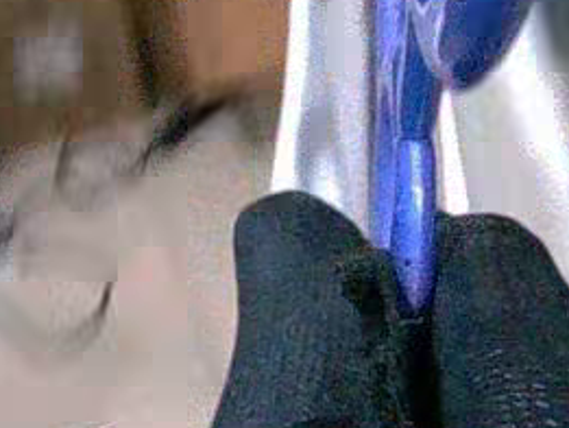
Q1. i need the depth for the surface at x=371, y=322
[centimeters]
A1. 7.3

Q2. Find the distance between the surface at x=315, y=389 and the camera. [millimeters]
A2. 66

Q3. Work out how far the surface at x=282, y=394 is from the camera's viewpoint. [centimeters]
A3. 6.7

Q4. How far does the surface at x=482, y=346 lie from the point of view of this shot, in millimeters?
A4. 71

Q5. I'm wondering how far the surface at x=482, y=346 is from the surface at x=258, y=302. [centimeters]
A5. 2.1

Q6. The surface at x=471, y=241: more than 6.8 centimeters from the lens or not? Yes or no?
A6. Yes.

